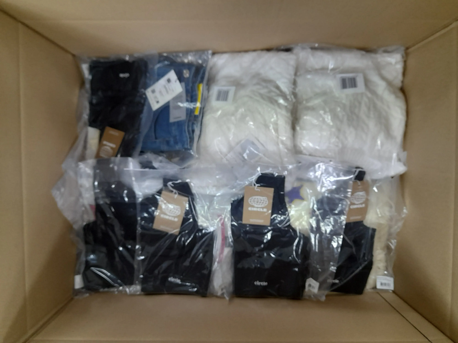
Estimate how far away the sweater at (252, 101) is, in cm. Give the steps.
Edges: (261, 50), (261, 162)
True size ≈ 26.2 cm
Apparent size = 162 - 50 = 112 px
Focal length ≈ 330 px
Distance = focal length × true size / apparent size = 330 × 26.2 / 112 = 77.2 cm
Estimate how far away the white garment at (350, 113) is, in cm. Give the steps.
Edges: (369, 52), (369, 178)
True size ≈ 29.9 cm
Apparent size = 178 - 52 = 126 px
Distance = focal length × true size / apparent size = 330 × 29.9 / 126 = 78.3 cm
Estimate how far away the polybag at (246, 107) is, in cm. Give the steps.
Edges: (263, 50), (263, 162)
True size ≈ 26.4 cm
Apparent size = 162 - 50 = 112 px
Distance = focal length × true size / apparent size = 330 × 26.4 / 112 = 77.8 cm
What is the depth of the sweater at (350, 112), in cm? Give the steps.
Edges: (369, 52), (369, 178)
True size ≈ 30.2 cm
Apparent size = 178 - 52 = 126 px
Distance = focal length × true size / apparent size = 330 × 30.2 / 126 = 79.1 cm
